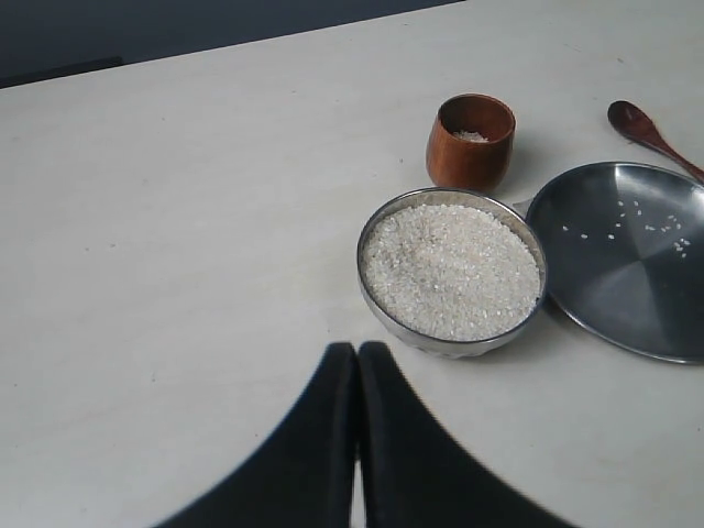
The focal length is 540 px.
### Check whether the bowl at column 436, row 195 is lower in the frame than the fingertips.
nope

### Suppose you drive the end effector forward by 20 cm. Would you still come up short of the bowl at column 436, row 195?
yep

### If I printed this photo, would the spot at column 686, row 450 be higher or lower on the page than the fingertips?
lower

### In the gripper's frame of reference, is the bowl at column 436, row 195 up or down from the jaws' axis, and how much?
4.9 cm down

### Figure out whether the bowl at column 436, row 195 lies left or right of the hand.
right

